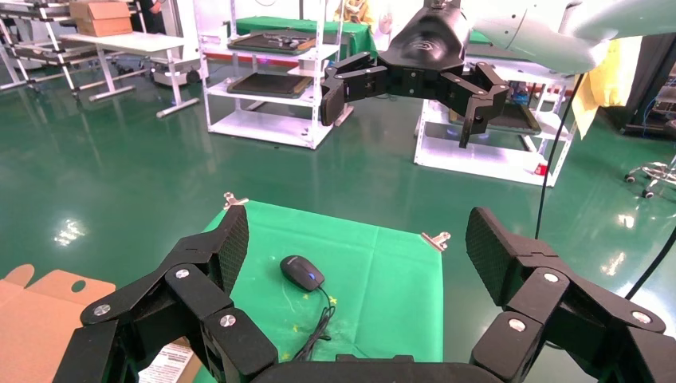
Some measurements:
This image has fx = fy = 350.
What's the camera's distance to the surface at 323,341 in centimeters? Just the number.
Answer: 60.9
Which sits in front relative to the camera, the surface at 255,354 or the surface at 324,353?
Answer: surface at 255,354
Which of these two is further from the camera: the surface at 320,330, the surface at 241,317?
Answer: surface at 320,330
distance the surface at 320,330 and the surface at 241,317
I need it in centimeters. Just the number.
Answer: 56.6
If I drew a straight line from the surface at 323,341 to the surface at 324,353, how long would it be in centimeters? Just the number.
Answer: 2.3
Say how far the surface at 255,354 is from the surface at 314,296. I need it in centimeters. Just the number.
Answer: 63.6
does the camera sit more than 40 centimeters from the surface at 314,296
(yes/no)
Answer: yes
